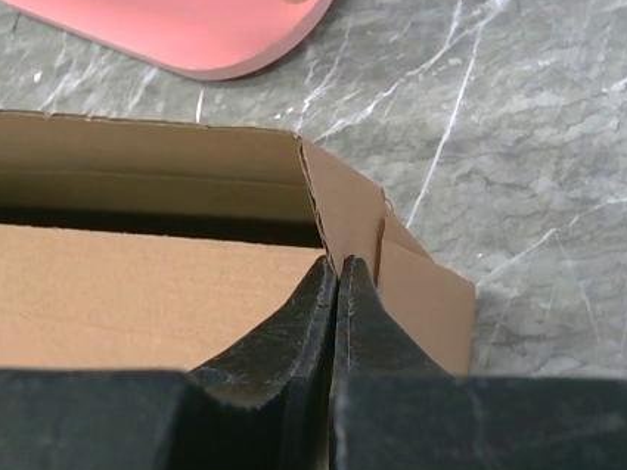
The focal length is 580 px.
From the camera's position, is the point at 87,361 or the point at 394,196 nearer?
the point at 87,361

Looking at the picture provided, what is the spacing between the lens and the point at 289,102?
1.396 feet

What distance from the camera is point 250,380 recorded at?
7.7 centimetres

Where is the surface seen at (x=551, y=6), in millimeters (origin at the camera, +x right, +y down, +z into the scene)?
(158, -153, 366)

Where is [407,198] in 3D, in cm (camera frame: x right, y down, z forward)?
(6.1, -2.4, 37.0)

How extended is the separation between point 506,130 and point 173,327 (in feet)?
0.84

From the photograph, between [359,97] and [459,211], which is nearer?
[459,211]

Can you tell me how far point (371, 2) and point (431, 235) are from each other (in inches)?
7.42

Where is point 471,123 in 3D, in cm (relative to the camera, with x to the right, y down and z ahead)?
(10.3, -7.3, 36.7)

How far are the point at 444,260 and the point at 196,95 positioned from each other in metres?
0.24

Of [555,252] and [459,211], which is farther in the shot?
[459,211]

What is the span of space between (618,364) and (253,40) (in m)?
0.32

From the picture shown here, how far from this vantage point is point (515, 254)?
335 mm

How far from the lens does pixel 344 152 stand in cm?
39.7

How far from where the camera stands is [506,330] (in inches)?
12.83

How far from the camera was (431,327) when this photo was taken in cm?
23.0

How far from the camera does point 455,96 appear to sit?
37.6 centimetres

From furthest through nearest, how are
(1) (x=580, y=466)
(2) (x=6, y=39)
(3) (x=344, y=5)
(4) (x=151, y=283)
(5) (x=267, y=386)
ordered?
(2) (x=6, y=39) → (3) (x=344, y=5) → (4) (x=151, y=283) → (5) (x=267, y=386) → (1) (x=580, y=466)

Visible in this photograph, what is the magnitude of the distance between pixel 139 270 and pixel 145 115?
0.31 metres

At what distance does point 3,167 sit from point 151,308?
73 millimetres

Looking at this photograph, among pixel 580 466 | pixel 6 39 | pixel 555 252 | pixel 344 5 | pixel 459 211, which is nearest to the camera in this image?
pixel 580 466

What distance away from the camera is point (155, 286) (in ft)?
0.63

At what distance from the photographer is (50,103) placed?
20.59 inches
